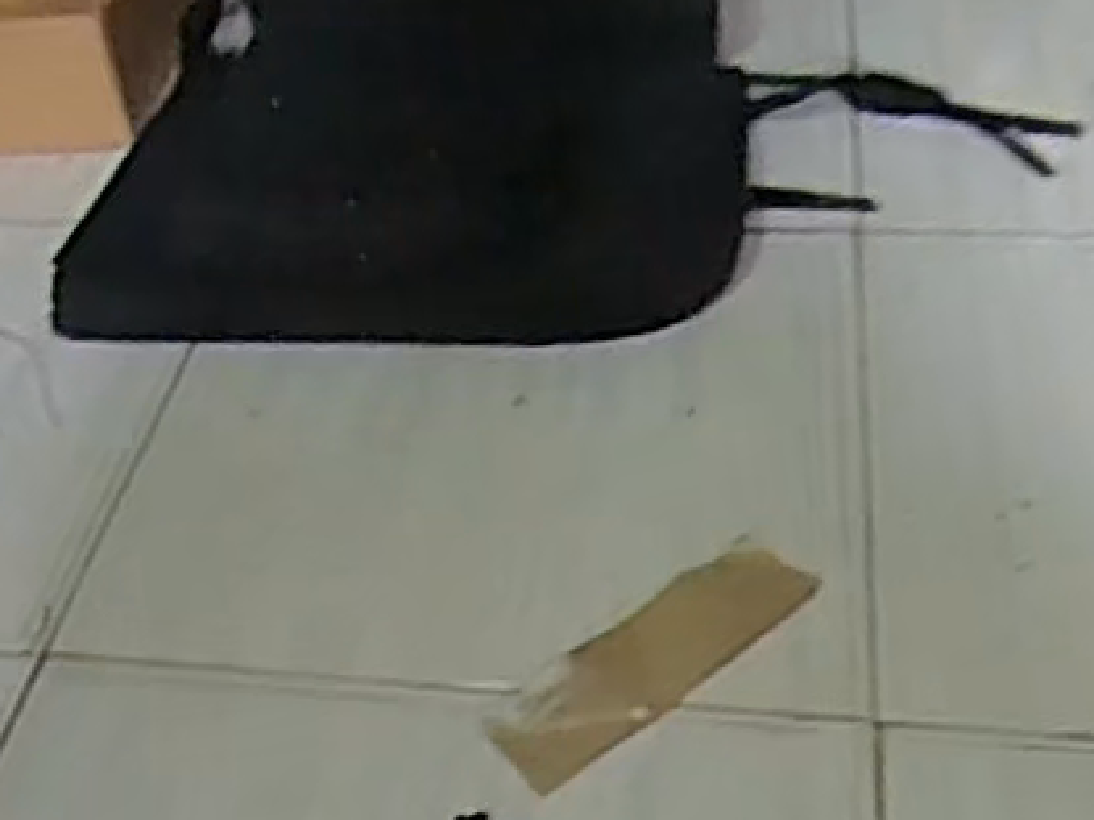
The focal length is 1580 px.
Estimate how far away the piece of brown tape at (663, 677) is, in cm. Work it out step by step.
Opposite edges: (506, 761), (788, 563)
Physical size ≈ 16.2 cm
Size in the image = sqrt((788 - 506)^2 + (761 - 563)^2) = 345 px
Distance from the camera = focal length * physical size / size in the image = 1580 * 16.2 / 345 = 74.2 cm
